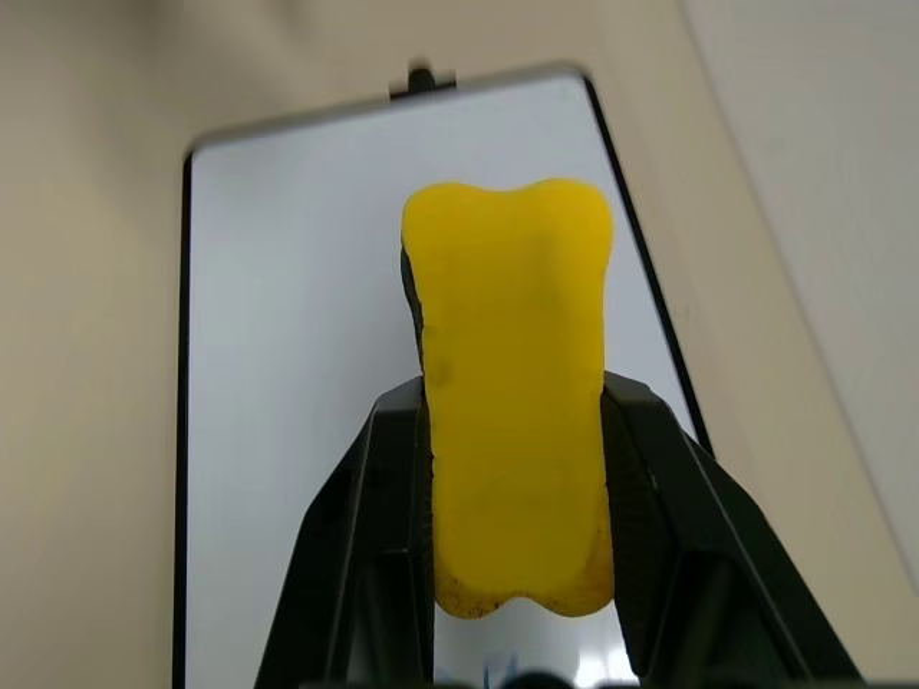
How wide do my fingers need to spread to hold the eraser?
0.025m

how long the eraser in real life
0.061m

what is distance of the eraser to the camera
0.083m

